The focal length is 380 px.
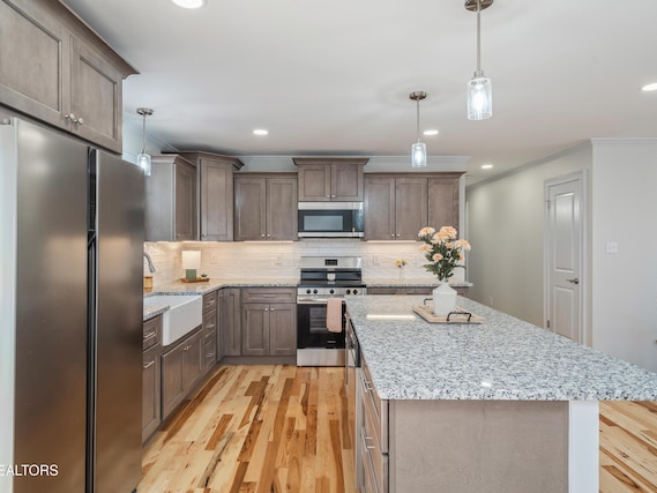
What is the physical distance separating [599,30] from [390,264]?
3.34 meters

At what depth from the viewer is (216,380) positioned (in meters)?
3.82

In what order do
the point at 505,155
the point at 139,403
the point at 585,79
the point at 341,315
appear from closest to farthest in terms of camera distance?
the point at 139,403 < the point at 585,79 < the point at 341,315 < the point at 505,155

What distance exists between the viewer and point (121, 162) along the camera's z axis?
1.77m

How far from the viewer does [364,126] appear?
11.7ft

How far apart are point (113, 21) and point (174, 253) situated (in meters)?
3.04

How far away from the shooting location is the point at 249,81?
8.44 ft

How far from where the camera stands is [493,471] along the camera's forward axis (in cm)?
124

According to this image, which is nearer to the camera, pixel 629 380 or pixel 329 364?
pixel 629 380

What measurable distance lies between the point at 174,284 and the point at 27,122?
3.21 m

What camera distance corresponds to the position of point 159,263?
13.4ft

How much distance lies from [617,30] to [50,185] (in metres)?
2.69

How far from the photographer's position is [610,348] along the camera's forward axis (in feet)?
13.5

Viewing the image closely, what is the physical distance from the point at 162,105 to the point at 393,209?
9.03ft

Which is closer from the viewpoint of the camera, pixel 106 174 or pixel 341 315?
pixel 106 174

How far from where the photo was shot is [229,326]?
426 centimetres

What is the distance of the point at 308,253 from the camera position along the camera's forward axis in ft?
16.1

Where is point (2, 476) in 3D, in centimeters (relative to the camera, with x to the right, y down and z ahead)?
(-101, 71, 117)

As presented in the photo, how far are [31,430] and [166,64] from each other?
2017 millimetres

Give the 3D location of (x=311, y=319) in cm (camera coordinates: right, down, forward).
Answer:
(-19, 81, 424)

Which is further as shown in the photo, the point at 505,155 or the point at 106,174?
the point at 505,155

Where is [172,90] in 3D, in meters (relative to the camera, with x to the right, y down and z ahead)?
(-1.11, -1.11, 2.72)

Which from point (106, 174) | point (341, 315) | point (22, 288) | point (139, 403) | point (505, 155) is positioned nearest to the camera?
point (22, 288)
